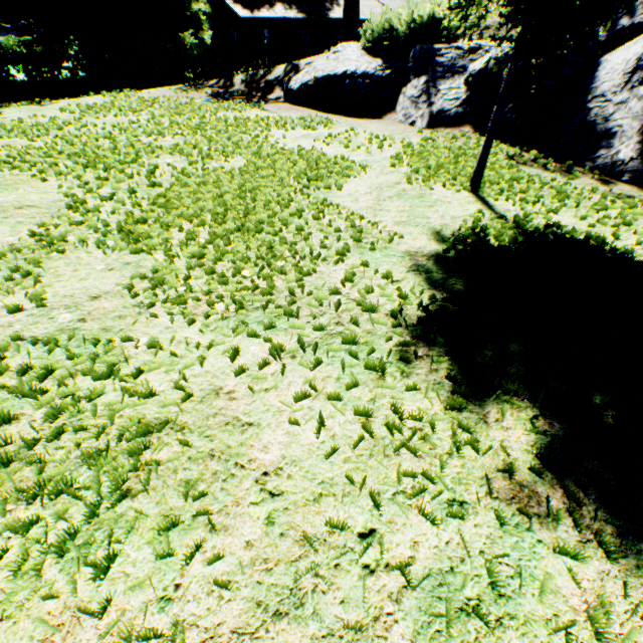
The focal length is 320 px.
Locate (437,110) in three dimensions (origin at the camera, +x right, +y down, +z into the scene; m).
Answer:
(2.61, -4.75, 7.22)

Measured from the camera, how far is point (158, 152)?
5797mm

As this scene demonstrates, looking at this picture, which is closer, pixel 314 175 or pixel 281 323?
pixel 281 323

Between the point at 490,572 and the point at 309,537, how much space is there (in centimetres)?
74

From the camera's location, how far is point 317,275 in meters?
2.92

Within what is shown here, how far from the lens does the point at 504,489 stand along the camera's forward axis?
1.56 m

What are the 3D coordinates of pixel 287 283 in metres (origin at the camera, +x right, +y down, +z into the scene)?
(-0.29, -0.33, 2.81)

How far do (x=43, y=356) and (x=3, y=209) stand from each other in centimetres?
311

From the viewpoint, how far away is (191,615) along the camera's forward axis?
117 cm

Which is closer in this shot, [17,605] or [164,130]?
[17,605]

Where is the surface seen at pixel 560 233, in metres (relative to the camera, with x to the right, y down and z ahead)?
(2.48, -0.91, 3.34)

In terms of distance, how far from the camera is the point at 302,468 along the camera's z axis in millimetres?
1629

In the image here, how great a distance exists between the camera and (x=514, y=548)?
4.53ft

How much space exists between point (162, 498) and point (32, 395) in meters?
1.02

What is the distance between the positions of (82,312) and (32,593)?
185 centimetres

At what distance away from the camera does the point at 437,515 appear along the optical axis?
147 cm

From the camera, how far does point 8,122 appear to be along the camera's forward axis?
775 cm

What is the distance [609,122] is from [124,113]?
34.3ft

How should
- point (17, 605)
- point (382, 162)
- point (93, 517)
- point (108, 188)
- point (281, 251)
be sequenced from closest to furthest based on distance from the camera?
1. point (17, 605)
2. point (93, 517)
3. point (281, 251)
4. point (108, 188)
5. point (382, 162)

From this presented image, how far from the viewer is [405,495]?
154 centimetres

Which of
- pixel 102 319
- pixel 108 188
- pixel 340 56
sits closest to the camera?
pixel 102 319

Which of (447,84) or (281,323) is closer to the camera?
(281,323)

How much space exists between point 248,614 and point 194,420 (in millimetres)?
933
